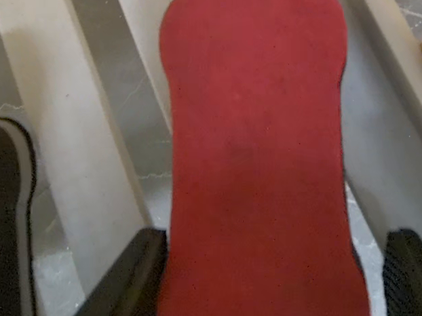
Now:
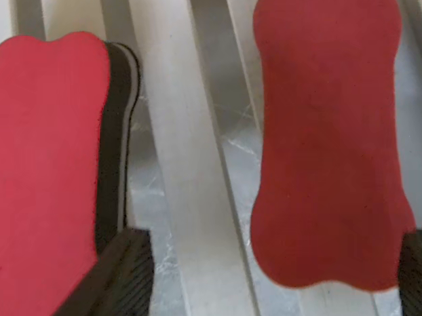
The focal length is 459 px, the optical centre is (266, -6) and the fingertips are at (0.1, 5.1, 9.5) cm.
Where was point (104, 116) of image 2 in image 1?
out of view
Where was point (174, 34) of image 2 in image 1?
[72, 92]
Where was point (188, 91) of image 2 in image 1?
[100, 163]
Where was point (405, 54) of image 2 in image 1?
[356, 63]
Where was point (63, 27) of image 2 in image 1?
out of view
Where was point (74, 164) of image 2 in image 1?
out of view
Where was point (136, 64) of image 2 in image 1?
[27, 142]
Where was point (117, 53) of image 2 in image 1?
out of view
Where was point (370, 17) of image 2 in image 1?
[308, 26]
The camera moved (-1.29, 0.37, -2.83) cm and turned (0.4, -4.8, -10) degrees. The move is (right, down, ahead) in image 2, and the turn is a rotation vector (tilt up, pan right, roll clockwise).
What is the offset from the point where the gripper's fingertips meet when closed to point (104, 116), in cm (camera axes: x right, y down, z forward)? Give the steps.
In image 1: out of view, so can't triangulate
Estimated depth ≈ 12.4 cm
Right of the camera ≈ -4.4 cm
Down from the camera ≈ 3.1 cm
From the fingertips = (right, down, depth) - fingertips = (-4.4, 3.1, 12.4) - (0.1, 5.1, 9.5) = (-4.5, -2.0, 2.9) cm
Between the fingers? no
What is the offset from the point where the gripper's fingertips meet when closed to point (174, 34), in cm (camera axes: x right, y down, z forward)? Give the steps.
In image 1: (72, 92)
Lens distortion: small
With the camera's turn undone = (72, 92) rotated by (-0.4, 4.8, 10) degrees = (102, 61)
Shift in x = 102 - 174 = -72 px
Pixels from centre = 102 - 266 = -164 px
Depth = (focal length · move right - pixels from centre · move ahead) / shift = (459 · (-1.29) - (-164) · (-2.83)) / (-72) = (-592.11 - 464.12) / (-72) = -1056.23 / (-72) = 14.7 cm
Right of the camera = (x - centre x) · depth / focal length = (174 - 266) · 14.7 / 459 = -2.9 cm
Down from the camera = (y - centre y) · depth / focal length = (34 - (-6)) · 14.7 / 459 = 1.3 cm
From the fingertips = (right, down, depth) - fingertips = (-2.9, 1.3, 14.7) - (0.1, 5.1, 9.5) = (-3.0, -3.8, 5.2) cm
Between the fingers? no
